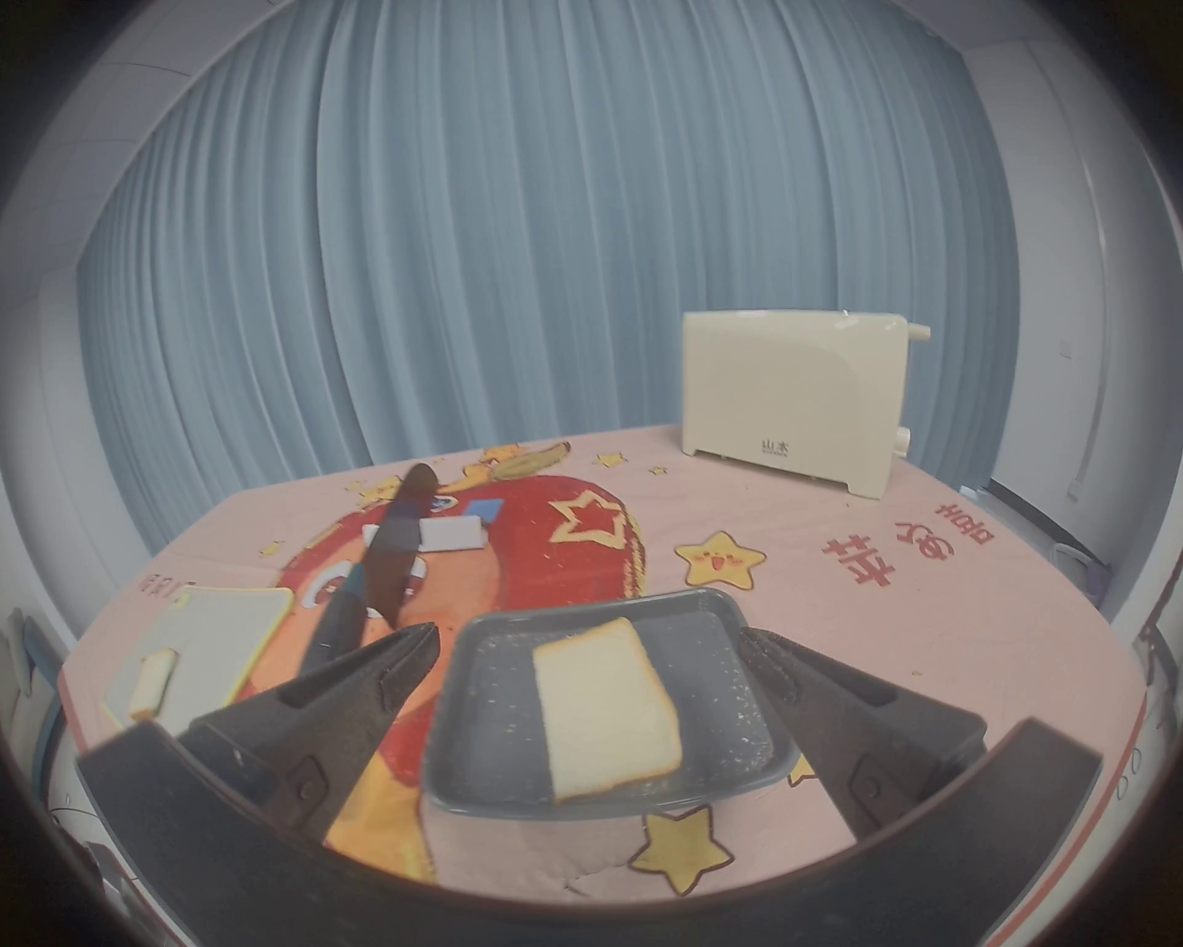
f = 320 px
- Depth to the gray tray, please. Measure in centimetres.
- 10.9 centimeters
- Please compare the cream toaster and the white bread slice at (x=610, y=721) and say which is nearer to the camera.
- the white bread slice
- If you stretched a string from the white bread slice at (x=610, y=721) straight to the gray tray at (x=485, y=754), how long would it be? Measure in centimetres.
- 5.8 centimeters
